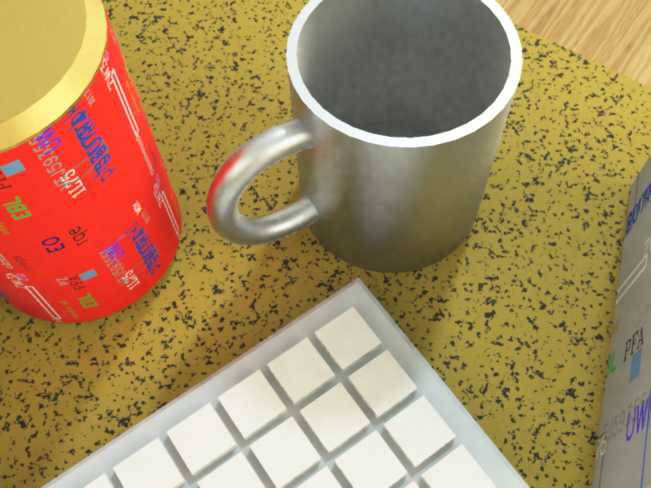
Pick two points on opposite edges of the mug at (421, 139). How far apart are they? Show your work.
Real span ≈ 6.7 cm
Edge pixels: (290, 99), (492, 162)
Span in pixels = √((492 - 290)² + (162 - 99)²) = 212 px
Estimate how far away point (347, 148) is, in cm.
21.7
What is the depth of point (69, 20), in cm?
19.4
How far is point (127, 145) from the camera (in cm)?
21.9
